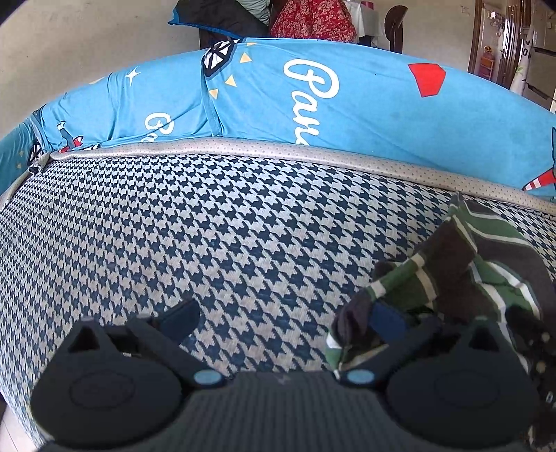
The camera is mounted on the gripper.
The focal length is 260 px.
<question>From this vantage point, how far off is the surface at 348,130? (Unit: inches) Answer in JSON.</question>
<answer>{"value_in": 13.8}</answer>
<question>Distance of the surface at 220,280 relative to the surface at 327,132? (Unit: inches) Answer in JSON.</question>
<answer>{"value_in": 10.3}</answer>
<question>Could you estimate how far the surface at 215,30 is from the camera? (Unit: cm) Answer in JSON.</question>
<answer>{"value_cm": 99.8}</answer>
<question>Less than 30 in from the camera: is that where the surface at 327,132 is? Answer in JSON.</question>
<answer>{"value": true}</answer>
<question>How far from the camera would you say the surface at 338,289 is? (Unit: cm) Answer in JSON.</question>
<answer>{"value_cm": 23.4}</answer>
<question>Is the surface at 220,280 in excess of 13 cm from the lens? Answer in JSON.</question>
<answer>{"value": true}</answer>
